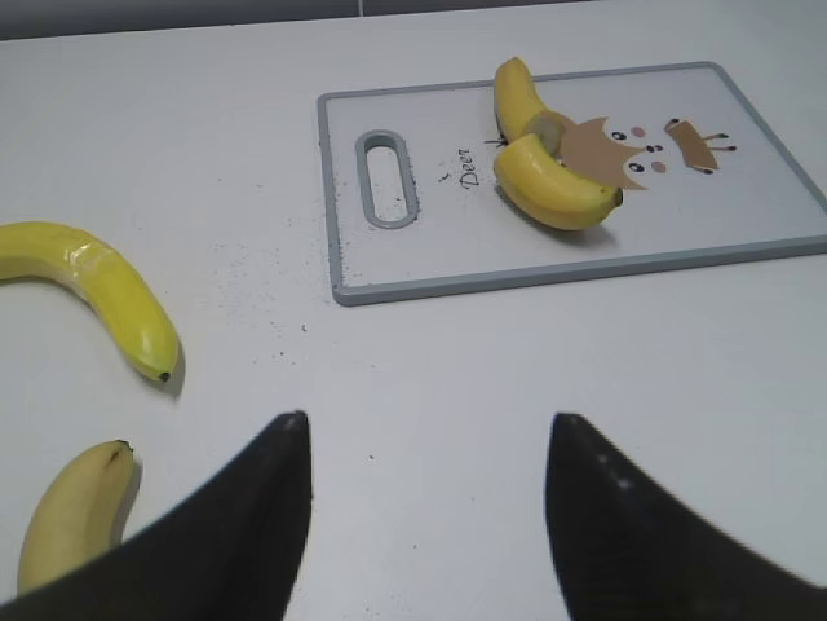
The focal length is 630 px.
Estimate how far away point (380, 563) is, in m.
0.312
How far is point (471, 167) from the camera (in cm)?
48.5
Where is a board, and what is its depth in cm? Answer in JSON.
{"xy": [389, 259], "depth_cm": 42.8}
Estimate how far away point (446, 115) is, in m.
0.525
